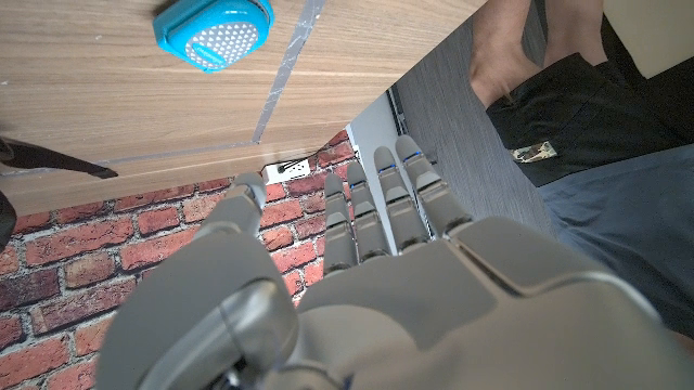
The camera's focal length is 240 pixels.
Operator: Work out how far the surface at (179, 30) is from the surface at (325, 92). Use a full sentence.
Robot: In the real scene, the surface at (179, 30) and the surface at (325, 92) are separated by 24.2 centimeters, point to point.
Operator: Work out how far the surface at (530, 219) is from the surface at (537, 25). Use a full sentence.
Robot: In the real scene, the surface at (530, 219) and the surface at (537, 25) are separated by 85.0 centimeters, point to point.
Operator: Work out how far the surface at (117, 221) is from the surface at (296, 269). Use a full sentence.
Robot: In the real scene, the surface at (117, 221) and the surface at (296, 269) are separated by 46.3 centimeters, point to point.
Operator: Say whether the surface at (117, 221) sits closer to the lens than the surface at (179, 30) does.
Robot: No.
